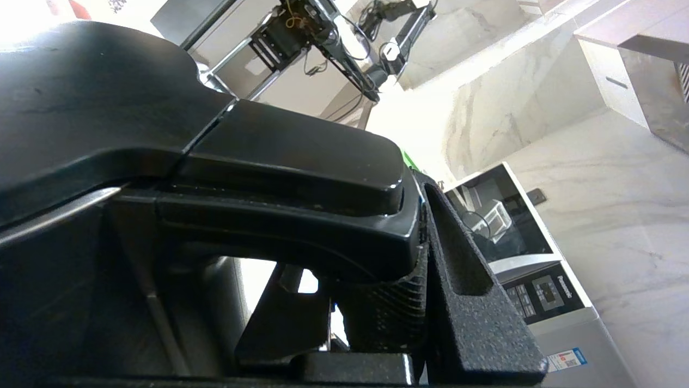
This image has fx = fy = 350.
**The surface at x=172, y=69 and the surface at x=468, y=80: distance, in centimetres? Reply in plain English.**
Measured in 3D, the distance from the surface at x=172, y=69 to the surface at x=468, y=80 is 151.1 cm.

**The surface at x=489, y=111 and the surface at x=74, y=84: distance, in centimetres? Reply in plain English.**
Measured in 3D, the distance from the surface at x=489, y=111 to the surface at x=74, y=84 is 156.7 cm.

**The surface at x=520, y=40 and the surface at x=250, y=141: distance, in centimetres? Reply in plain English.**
Measured in 3D, the distance from the surface at x=520, y=40 to the surface at x=250, y=141 is 161.9 cm.

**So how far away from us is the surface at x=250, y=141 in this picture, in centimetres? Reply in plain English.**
The z-distance from the camera to the surface at x=250, y=141 is 6.9 cm.

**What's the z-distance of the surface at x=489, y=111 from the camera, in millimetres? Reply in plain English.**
The range from the camera to the surface at x=489, y=111 is 1458 mm.

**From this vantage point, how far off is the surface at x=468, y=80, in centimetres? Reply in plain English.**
The distance from the camera to the surface at x=468, y=80 is 142.8 cm.

